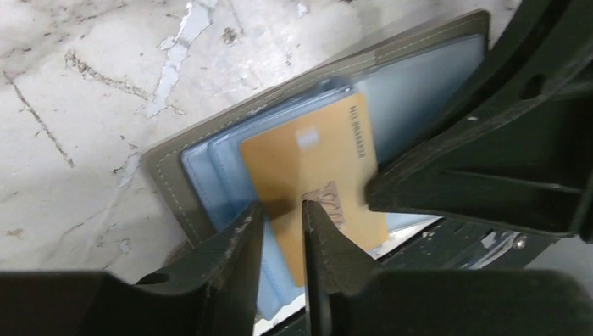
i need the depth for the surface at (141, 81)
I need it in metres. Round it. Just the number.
0.12
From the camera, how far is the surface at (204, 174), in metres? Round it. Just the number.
0.14
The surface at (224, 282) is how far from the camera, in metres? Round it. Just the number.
0.07
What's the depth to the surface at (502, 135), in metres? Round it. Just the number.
0.14
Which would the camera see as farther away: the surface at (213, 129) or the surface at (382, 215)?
surface at (382, 215)
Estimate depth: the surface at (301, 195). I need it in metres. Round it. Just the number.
0.16
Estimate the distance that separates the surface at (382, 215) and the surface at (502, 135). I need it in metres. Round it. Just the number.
0.07
